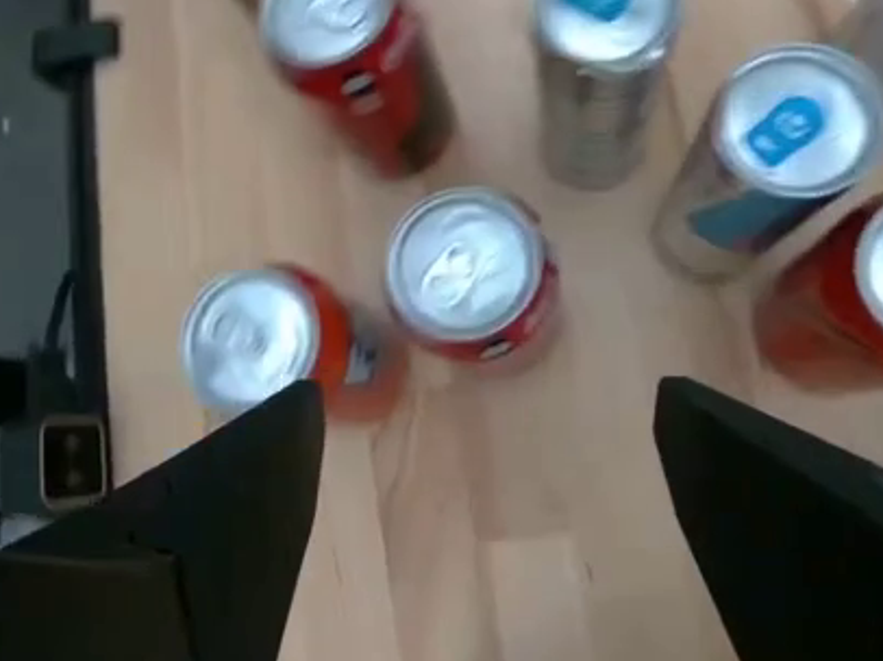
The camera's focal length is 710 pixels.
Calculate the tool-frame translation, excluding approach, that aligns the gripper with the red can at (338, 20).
Move the gripper 1.8 in left and 2.1 in up.
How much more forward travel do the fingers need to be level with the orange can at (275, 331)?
5.3 in or so.
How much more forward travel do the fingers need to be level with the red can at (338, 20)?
7.7 in or so.
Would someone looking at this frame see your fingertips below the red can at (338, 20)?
Yes.
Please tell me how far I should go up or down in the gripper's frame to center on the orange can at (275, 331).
Move 2.0 in down.
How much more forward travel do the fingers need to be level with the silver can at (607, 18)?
6.3 in or so.
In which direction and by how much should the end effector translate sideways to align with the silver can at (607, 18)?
Maybe 1.9 in right.
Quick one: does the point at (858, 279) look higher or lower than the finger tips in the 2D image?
In the 2D image, the point at (858, 279) appears higher than the finger tips.
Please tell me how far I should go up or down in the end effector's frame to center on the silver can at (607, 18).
Move 2.2 in up.
